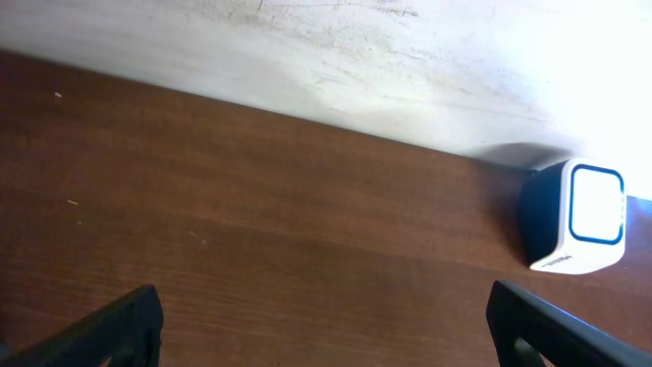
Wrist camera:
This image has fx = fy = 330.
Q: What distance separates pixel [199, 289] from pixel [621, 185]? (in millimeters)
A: approx 476 mm
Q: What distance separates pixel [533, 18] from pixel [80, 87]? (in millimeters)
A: approx 458 mm
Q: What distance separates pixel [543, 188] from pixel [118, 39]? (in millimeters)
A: approx 503 mm
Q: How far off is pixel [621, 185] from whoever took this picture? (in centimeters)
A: About 37.7 cm from the camera.
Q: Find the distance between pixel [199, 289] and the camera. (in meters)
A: About 0.311 m from the camera.
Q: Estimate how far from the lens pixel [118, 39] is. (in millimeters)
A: Somewhere near 339 mm.
